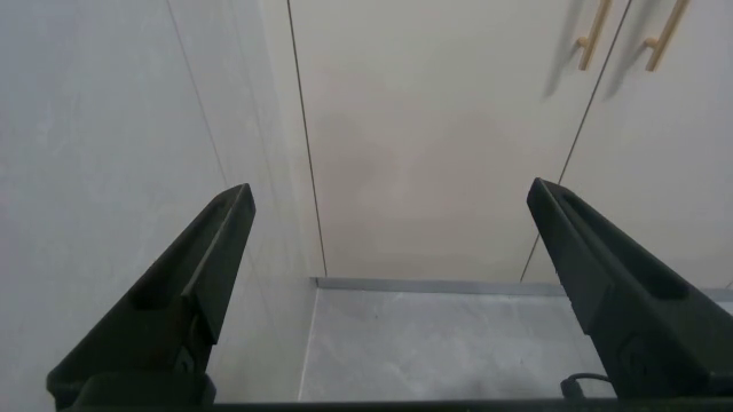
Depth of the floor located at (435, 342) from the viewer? about 78.8 cm
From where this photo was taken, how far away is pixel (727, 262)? about 69.9 cm
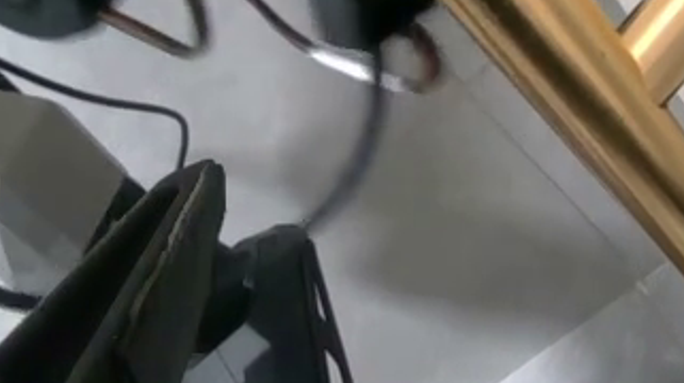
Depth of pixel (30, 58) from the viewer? about 61.2 cm
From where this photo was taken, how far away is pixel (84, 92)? about 63.3 cm
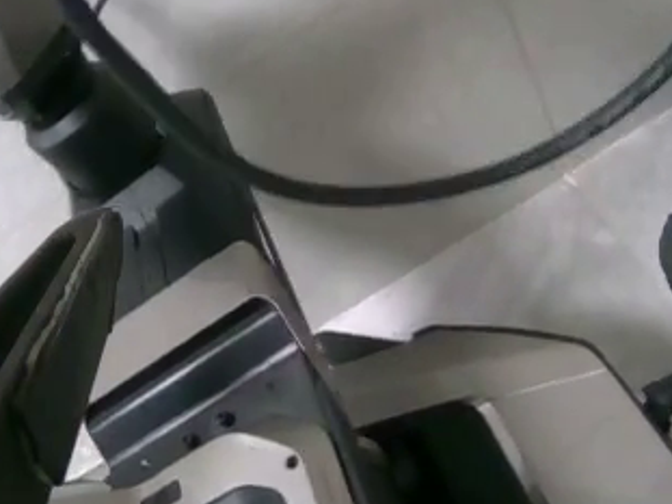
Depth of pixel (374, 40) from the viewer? about 71.5 cm
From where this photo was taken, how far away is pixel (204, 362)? about 46.1 cm
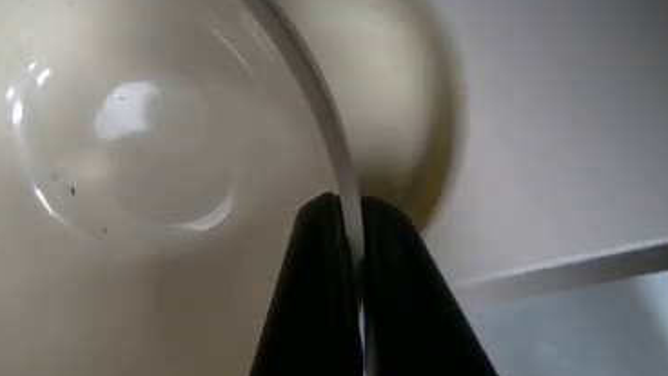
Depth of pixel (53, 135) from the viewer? about 19.4 cm
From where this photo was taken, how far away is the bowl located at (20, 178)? about 19.5 cm
